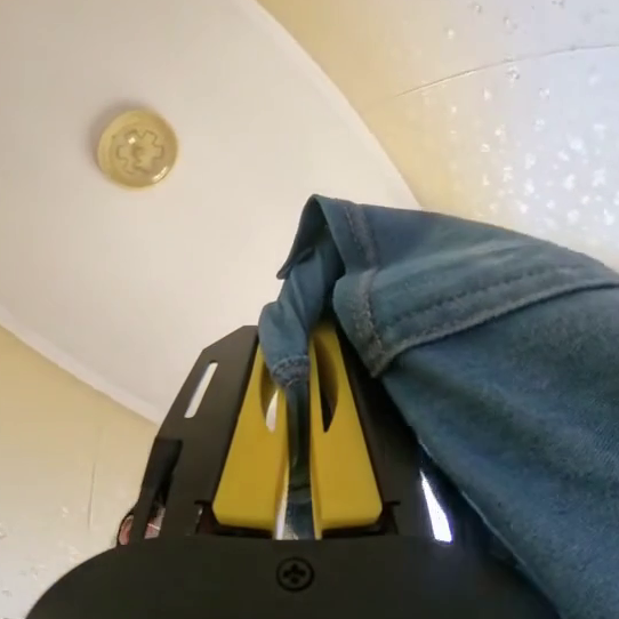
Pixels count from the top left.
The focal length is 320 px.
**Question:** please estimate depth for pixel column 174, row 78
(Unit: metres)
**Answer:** 1.217 m or so.

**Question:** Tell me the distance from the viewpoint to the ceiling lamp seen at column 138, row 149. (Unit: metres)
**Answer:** That's 1.260 m.

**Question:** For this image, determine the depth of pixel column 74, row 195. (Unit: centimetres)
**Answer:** I'd say 120.3 cm.

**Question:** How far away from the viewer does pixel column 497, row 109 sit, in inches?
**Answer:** Roughly 43.9 in.

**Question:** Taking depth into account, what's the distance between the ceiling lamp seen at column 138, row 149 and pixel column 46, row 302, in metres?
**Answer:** About 0.907 m.

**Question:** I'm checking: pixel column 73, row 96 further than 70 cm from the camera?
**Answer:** yep

